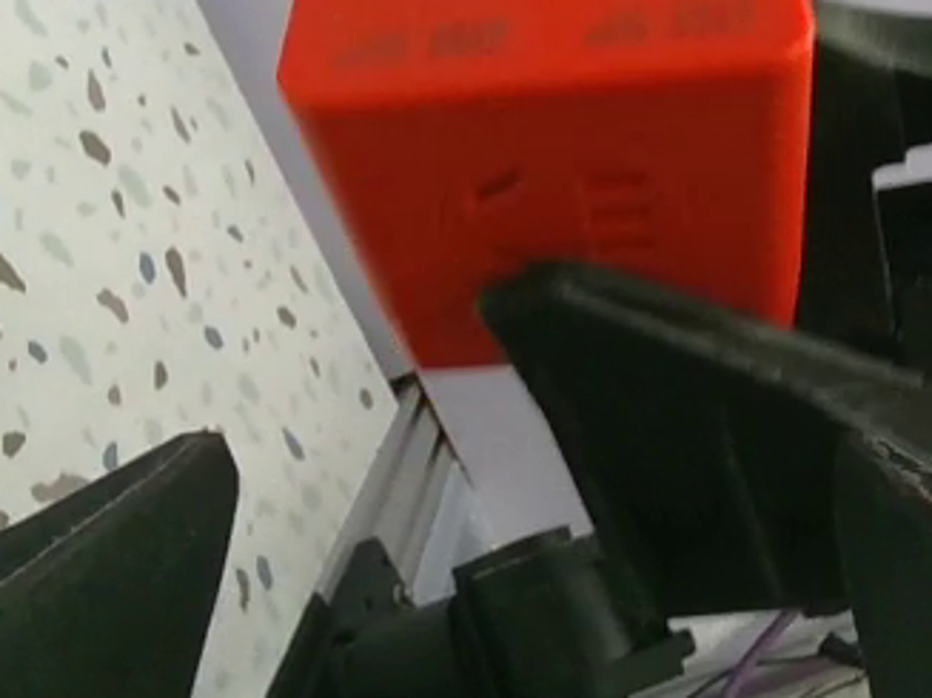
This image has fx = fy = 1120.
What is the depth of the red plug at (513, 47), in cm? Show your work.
Actual span ≈ 5.9 cm
Opposite edges: (279, 78), (808, 9)
Apparent span = √((808 − 279)² + (78 − 9)²) = 533 px
Depth = focal length × actual span / apparent span = 1120 × 5.9 / 533 = 12.4 cm
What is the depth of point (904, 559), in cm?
11.7
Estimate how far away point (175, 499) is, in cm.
12.6
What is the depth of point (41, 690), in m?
0.095
